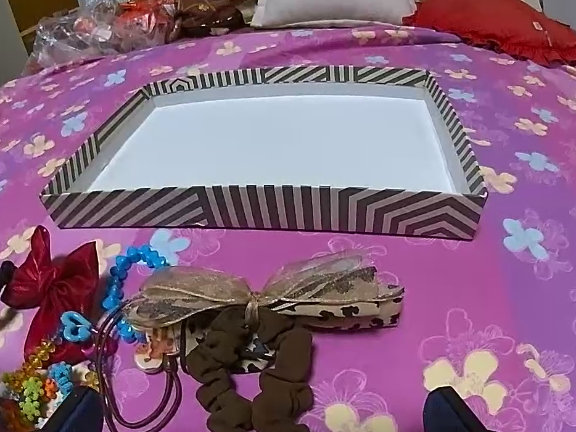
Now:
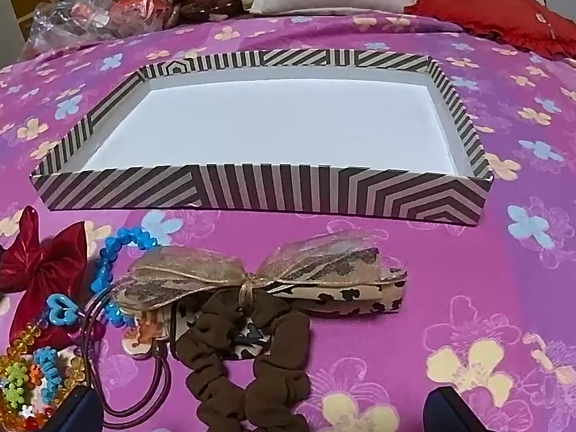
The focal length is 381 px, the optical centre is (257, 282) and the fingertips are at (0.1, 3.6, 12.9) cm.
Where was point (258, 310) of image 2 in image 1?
[263, 327]
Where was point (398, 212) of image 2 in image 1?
[396, 229]
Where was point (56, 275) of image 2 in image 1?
[68, 293]
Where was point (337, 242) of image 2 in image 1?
[337, 261]
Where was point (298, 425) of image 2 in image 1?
out of view
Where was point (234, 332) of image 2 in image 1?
[240, 347]
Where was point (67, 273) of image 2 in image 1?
[79, 291]
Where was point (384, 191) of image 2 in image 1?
[382, 209]
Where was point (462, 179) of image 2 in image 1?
[458, 196]
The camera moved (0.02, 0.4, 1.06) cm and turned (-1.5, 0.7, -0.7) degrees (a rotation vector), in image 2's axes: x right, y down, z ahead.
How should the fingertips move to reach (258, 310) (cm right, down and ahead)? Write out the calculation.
In image 1: (263, 327)
Lens distortion: small
With the camera's turn undone = (263, 327) rotated by (1.5, -0.7, 0.7) degrees = (258, 317)
Disparity in y = 317 − 310 = 7 px, too small to triangulate
Depth by eye ≈ 17.0 cm
Right of the camera = (x − centre x) × depth ÷ focal length = (258 − 257) × 17.0 ÷ 381 = 0.0 cm
Down from the camera = (y − centre y) × depth ÷ focal length = (310 − 282) × 17.0 ÷ 381 = 1.2 cm
From the fingertips = (right, down, depth) − fingertips = (0.0, 1.2, 17.0) − (0.1, 3.6, 12.9) = (-0.1, -2.4, 4.1) cm
Between the fingers? no
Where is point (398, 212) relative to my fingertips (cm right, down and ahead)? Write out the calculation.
In image 1: (396, 229)
Lens distortion: small
With the camera's turn undone = (396, 229) rotated by (1.5, -0.7, 0.7) degrees = (392, 221)
Disparity in y = 221 − 212 = 9 px, too small to triangulate
Depth by eye ≈ 21.9 cm
Right of the camera ≈ 8.6 cm
Down from the camera ≈ -4.3 cm
From the fingertips = (right, down, depth) − fingertips = (8.6, -4.3, 21.9) − (0.1, 3.6, 12.9) = (8.5, -7.9, 9.0) cm
Between the fingers? no
